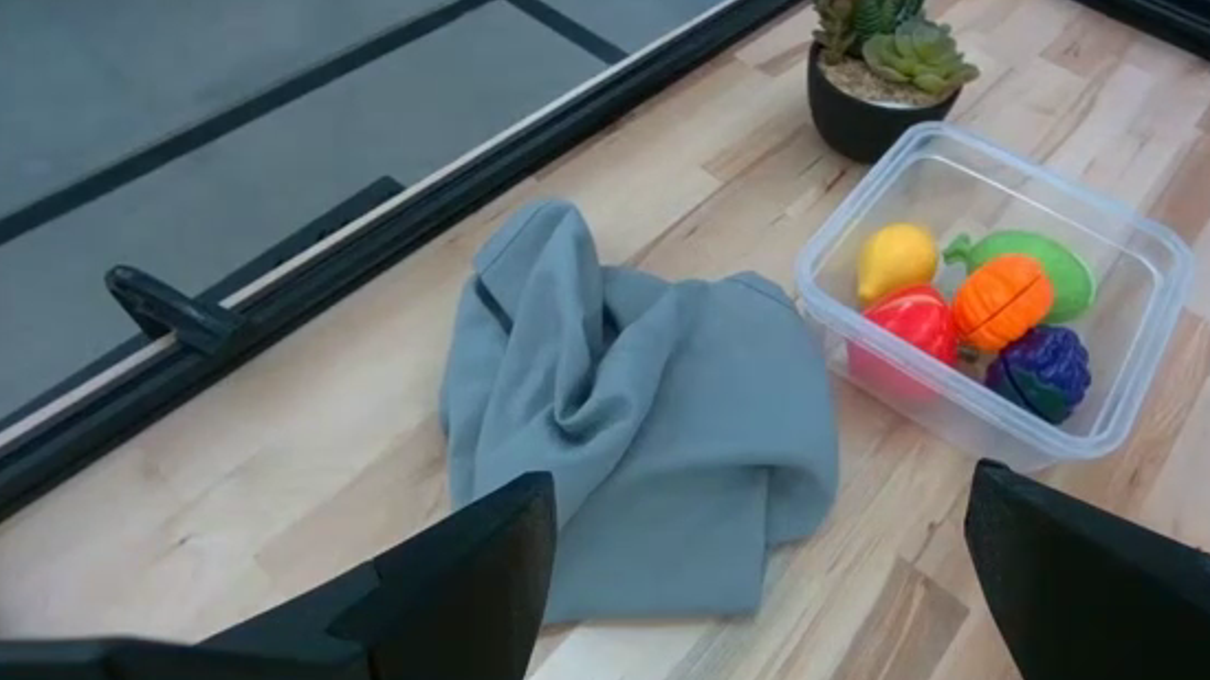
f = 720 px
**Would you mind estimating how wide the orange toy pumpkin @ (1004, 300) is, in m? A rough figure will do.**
I'd say 0.05 m.

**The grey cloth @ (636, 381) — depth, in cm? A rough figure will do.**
The depth is 30 cm.

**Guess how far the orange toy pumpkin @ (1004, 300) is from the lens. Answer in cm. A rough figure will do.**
I'd say 36 cm.

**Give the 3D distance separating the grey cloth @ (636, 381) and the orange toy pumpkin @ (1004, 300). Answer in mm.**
I get 194 mm.

